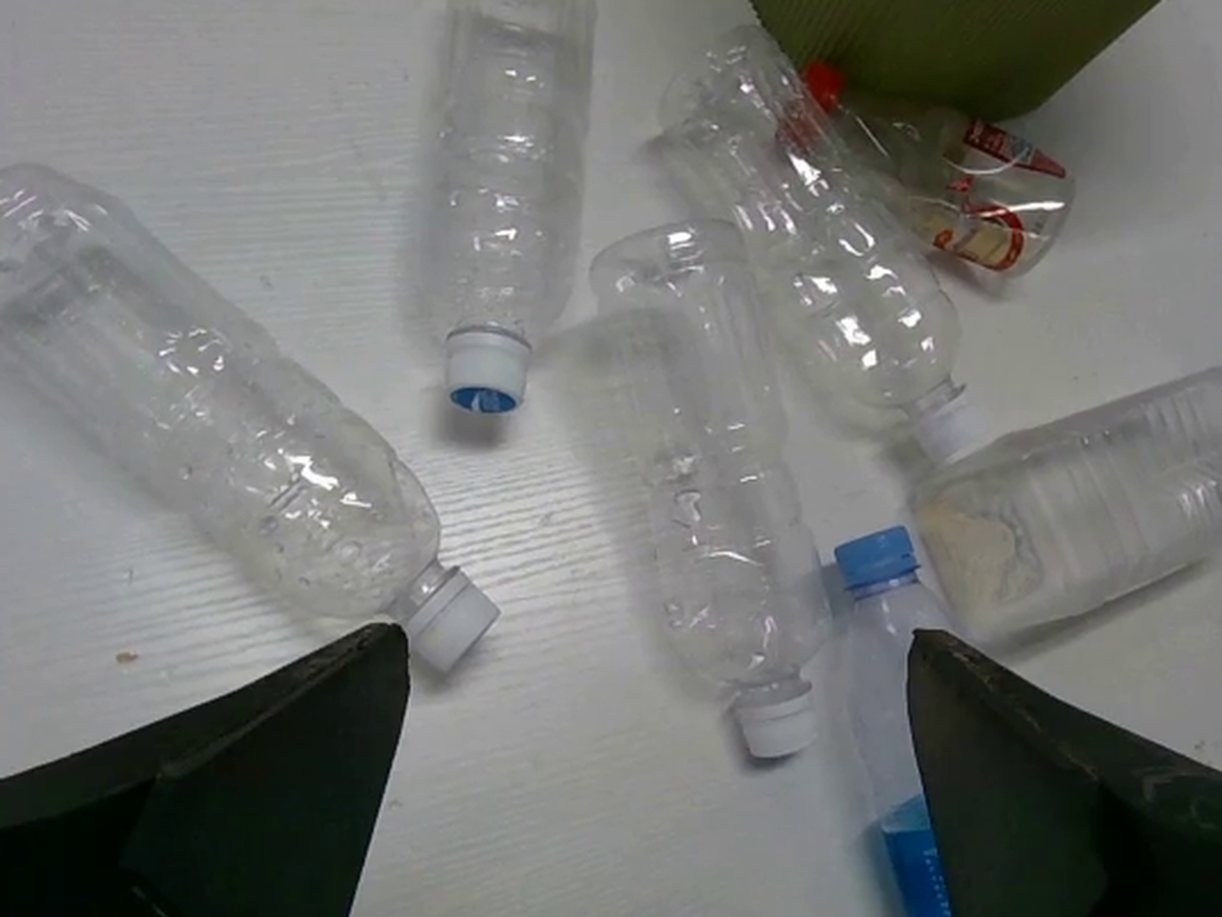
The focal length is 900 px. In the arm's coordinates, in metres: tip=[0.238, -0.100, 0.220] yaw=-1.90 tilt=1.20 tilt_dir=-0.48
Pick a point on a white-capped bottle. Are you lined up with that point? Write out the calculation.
White-capped bottle: pixel (516, 94)
Going straight down, the gripper lands at: (474, 740)
Offset right in the image: about -0.011 m, after correcting for the viewing angle (in raw pixels, the point is right of the landing spot)
Offset up in the image: about 0.242 m
Image right, in the arm's axes = (cos(yaw), sin(yaw)) = (cos(-1.90), sin(-1.90)) = (-0.323, -0.946)
Image up, in the arm's axes = (-sin(yaw), cos(yaw)) = (0.946, -0.323)
Move = offset right * image right + offset up * image up = -0.011 * (-0.323, -0.946) + 0.242 * (0.946, -0.323) = (0.232, -0.068) m
Goal = tip + move = (0.238, -0.100) + (0.232, -0.068) = (0.470, -0.168) m
Distance to move = sqrt(0.232^2 + (-0.068)^2) = 0.242 m
Lined up (within 0.02 m)? 0.242 >= 0.02, so no
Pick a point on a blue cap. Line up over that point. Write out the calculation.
Blue cap: pixel (876, 560)
Going straight down, the gripper lands at: (474, 740)
Offset right in the image: about 0.152 m
Offset up in the image: about 0.074 m
Image right, in the arm's axes = (cos(yaw), sin(yaw)) = (cos(-1.90), sin(-1.90)) = (-0.323, -0.946)
Image up, in the arm's axes = (-sin(yaw), cos(yaw)) = (0.946, -0.323)
Move = offset right * image right + offset up * image up = 0.152 * (-0.323, -0.946) + 0.074 * (0.946, -0.323) = (0.021, -0.168) m
Goal = tip + move = (0.238, -0.100) + (0.021, -0.168) = (0.259, -0.268) m
Distance to move = sqrt(0.021^2 + (-0.168)^2) = 0.169 m
Lined up to begin with (within 0.02 m)? 0.169 >= 0.02, so no
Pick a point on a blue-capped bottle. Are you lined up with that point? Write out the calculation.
Blue-capped bottle: pixel (897, 605)
Going straight down, the gripper lands at: (474, 740)
Offset right in the image: about 0.164 m
Offset up in the image: about 0.057 m
Image right, in the arm's axes = (cos(yaw), sin(yaw)) = (cos(-1.90), sin(-1.90)) = (-0.323, -0.946)
Image up, in the arm's axes = (-sin(yaw), cos(yaw)) = (0.946, -0.323)
Move = offset right * image right + offset up * image up = 0.164 * (-0.323, -0.946) + 0.057 * (0.946, -0.323) = (0.001, -0.174) m
Goal = tip + move = (0.238, -0.100) + (0.001, -0.174) = (0.239, -0.274) m
Distance to move = sqrt(0.001^2 + (-0.174)^2) = 0.174 m
Lined up (within 0.02 m)? 0.174 >= 0.02, so no
